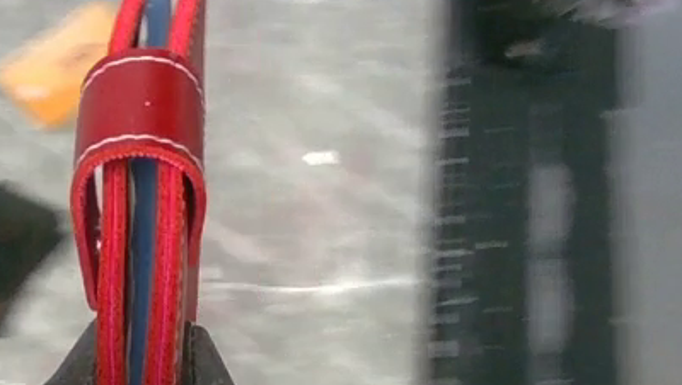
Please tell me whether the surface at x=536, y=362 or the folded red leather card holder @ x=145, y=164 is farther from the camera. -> surface at x=536, y=362
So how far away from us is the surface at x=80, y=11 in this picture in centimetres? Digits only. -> 46.9
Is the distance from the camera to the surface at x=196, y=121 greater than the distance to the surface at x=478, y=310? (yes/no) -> No.
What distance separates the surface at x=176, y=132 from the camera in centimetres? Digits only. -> 10.3
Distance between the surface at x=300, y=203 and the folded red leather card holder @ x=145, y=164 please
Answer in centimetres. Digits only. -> 36.8
